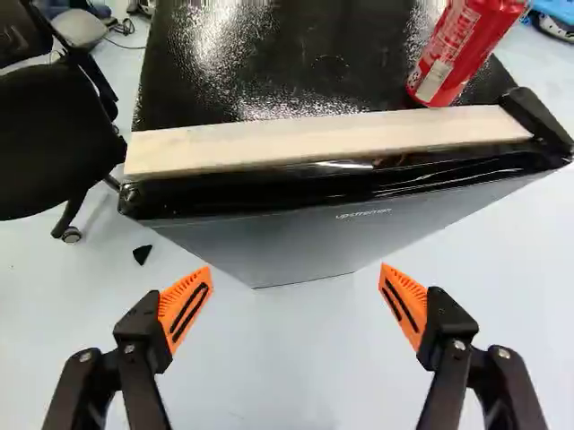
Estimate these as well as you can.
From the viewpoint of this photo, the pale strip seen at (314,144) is 8.2in away.
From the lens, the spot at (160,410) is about 3.1in away.
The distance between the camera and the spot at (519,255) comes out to 41.0in.
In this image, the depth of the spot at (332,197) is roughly 8.2in.
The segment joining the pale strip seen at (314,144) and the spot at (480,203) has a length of 10.2in.
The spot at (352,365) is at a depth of 32.4in.
